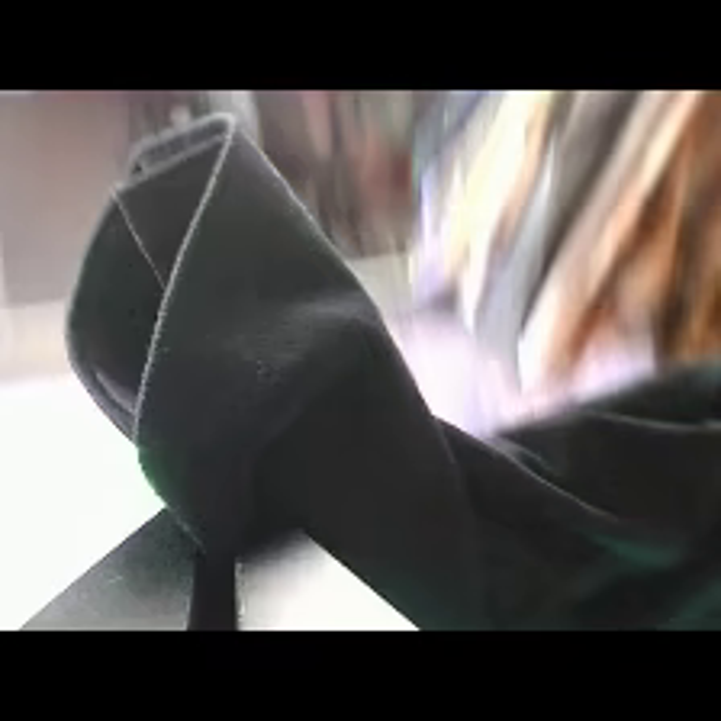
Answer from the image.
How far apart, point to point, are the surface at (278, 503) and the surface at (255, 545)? 0.9 centimetres
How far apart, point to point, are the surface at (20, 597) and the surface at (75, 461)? 17.7 centimetres
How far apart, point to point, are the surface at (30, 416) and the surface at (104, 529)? 20.5 centimetres
